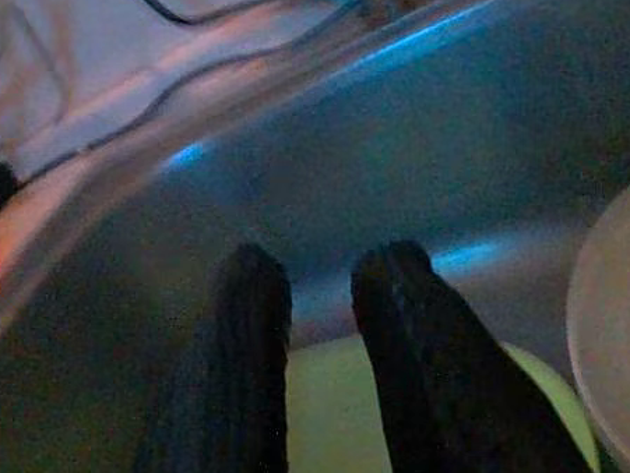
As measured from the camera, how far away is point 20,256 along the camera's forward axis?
379 millimetres

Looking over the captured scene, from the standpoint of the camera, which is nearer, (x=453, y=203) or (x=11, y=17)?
(x=453, y=203)

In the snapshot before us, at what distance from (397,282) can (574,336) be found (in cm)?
23.6

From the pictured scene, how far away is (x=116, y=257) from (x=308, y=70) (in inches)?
7.13

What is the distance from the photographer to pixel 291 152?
1.211ft

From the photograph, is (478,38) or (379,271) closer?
(379,271)

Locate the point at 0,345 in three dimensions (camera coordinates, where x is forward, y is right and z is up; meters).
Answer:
(0.305, -0.177, -0.061)

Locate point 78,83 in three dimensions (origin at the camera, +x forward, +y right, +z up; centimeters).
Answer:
(47.5, -20.9, 13.6)

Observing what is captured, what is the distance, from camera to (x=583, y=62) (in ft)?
0.997

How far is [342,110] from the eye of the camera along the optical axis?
350mm

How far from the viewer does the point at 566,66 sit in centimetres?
30.7

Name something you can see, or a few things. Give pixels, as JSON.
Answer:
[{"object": "green plate", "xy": [327, 449]}]

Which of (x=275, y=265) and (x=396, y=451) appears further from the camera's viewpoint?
(x=275, y=265)

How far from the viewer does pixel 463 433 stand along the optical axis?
0.062 meters

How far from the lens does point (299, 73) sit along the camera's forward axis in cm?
36.6

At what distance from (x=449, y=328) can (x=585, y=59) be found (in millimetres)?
285

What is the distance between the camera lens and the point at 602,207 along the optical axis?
347 mm

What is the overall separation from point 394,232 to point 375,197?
3.0 centimetres
